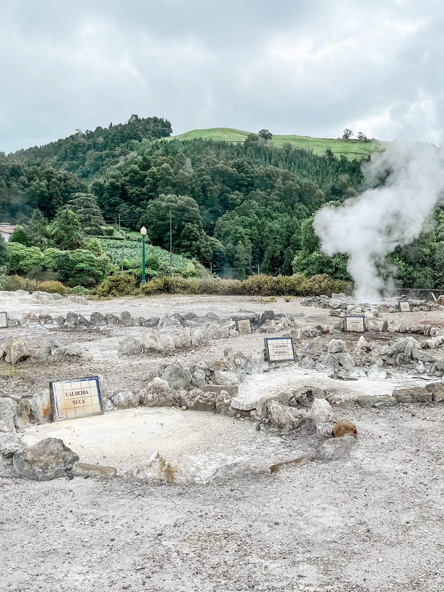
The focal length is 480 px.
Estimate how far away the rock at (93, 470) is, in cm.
421.5
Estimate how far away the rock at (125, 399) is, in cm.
621.1
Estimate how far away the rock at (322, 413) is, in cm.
534.8
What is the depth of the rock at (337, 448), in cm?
463.3
